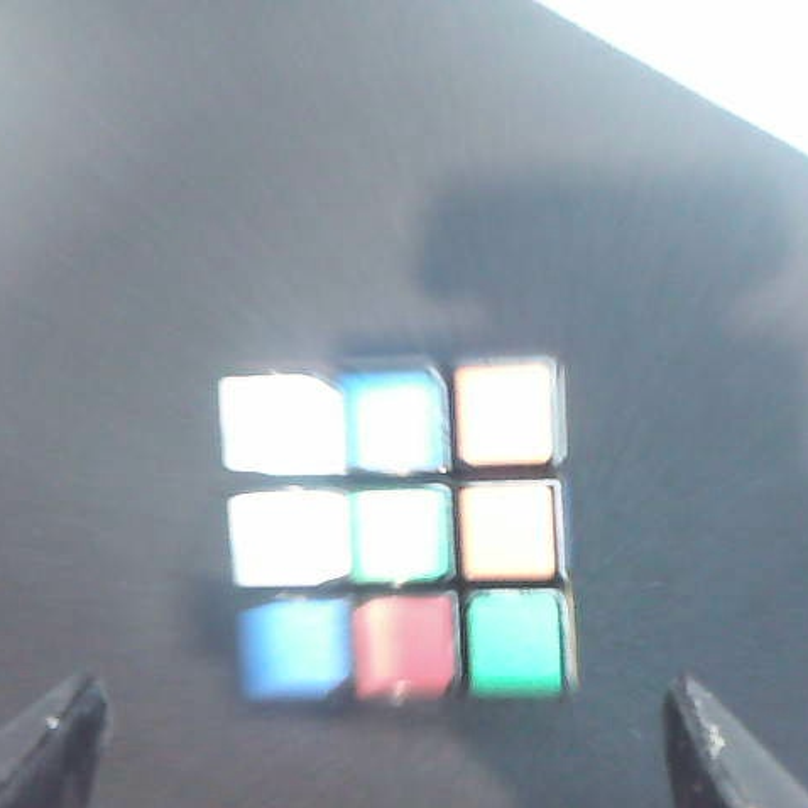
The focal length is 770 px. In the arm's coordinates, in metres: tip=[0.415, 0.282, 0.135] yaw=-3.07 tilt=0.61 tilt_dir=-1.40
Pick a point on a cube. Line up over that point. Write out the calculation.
Cube: pixel (398, 529)
Where the gripper would land: (432, 624)
Offset right in the image ≈ -0.007 m
Offset up in the image ≈ 0.017 m
Image right, in the arm's axes = (cos(yaw), sin(yaw)) = (cos(-3.07), sin(-3.07)) = (-0.997, -0.072)
Image up, in the arm's axes = (-sin(yaw), cos(yaw)) = (0.072, -0.997)
Move = offset right * image right + offset up * image up = -0.007 * (-0.997, -0.072) + 0.017 * (0.072, -0.997) = (0.008, -0.016) m
New position = tip + move = (0.415, 0.282) + (0.008, -0.016) = (0.423, 0.266) m
Distance to move = sqrt(0.008^2 + (-0.016)^2) = 0.018 m
Lined up already (within 0.02 m)? 0.018 < 0.02, so yes
